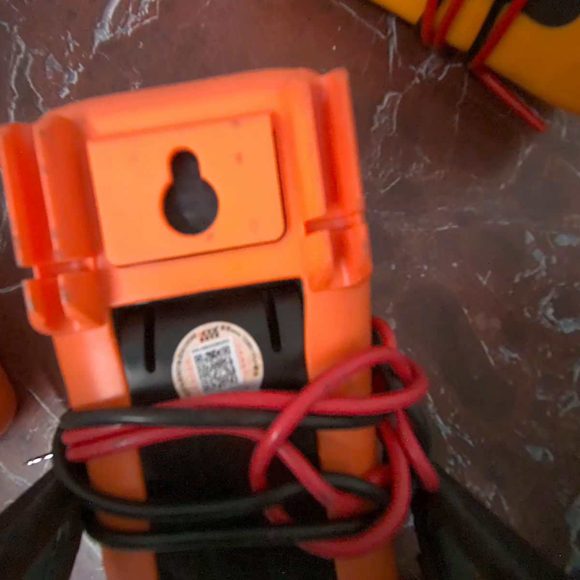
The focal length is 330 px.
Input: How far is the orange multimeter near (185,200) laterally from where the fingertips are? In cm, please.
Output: Left by 1.3 cm.
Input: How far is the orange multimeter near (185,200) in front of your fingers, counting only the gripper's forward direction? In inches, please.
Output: About 0.3 in.
